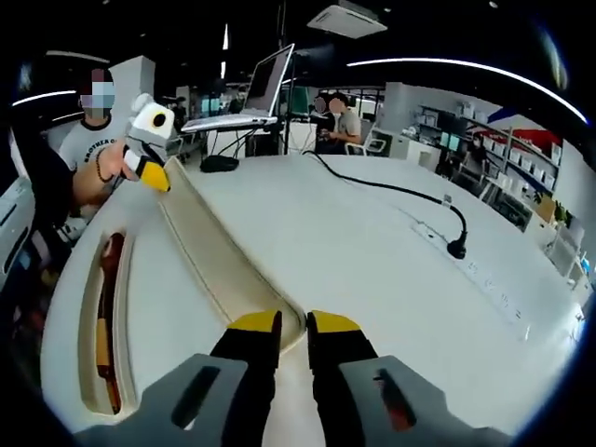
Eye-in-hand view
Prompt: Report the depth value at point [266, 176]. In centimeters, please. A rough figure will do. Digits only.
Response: 44

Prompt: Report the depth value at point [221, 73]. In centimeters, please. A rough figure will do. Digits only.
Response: 366

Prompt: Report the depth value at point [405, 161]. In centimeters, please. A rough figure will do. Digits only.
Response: 84

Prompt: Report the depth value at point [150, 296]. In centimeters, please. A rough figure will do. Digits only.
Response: 15

